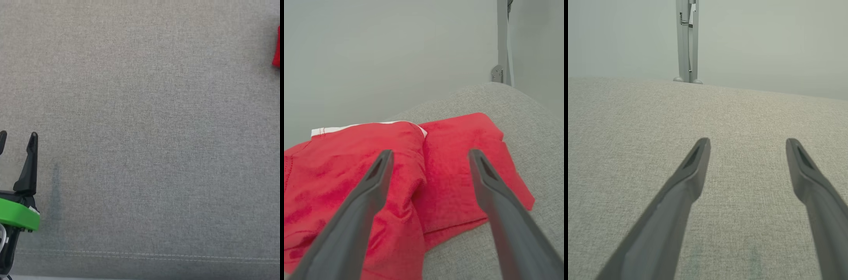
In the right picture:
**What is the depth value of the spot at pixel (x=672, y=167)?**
Looks like 0.22 m.

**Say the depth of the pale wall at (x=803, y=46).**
0.58 m.

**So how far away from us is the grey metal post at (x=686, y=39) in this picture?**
Depth: 0.62 m.

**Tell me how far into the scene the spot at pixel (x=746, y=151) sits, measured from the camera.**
The spot at pixel (x=746, y=151) sits about 0.24 m away.

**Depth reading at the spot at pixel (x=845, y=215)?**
The depth is 0.06 m.

